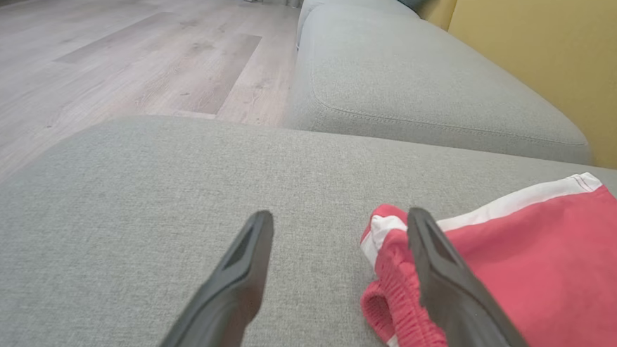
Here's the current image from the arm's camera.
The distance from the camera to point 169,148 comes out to 33.1 centimetres.
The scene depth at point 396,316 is 15.2 centimetres.
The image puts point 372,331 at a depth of 17.8 centimetres.
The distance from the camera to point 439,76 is 66.5 centimetres.
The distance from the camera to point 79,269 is 20.2 centimetres.
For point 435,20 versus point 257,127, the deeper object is point 435,20.
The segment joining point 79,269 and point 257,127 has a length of 23.2 centimetres.
